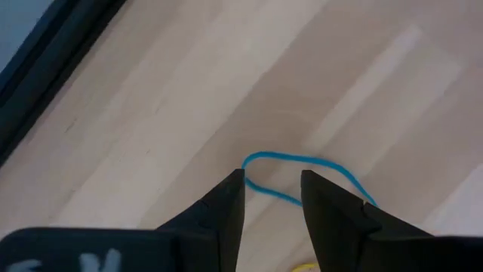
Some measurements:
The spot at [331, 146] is 0.0 centimeters above the table.
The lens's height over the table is 15.4 centimeters.
